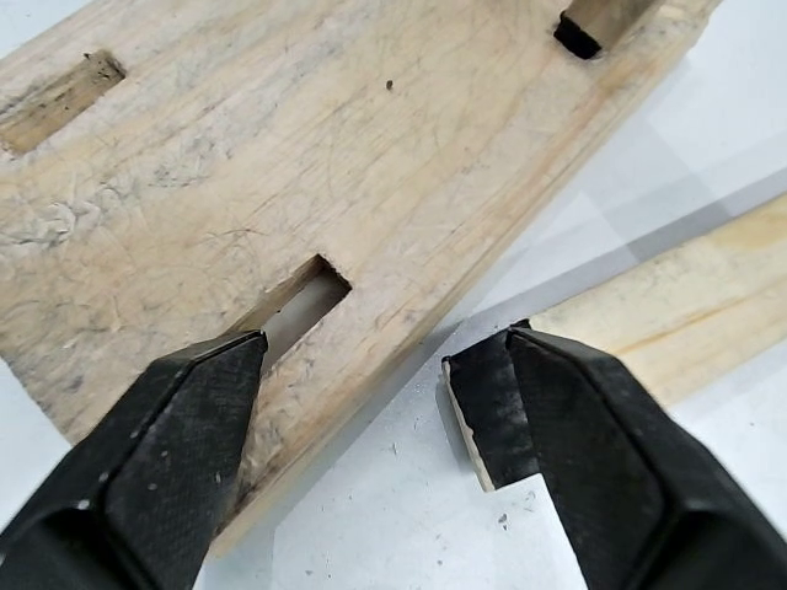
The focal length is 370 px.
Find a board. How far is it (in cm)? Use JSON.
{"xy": [697, 310], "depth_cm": 10.0}
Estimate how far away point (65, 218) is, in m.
0.098
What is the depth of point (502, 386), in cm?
9.9
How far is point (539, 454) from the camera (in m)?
0.085
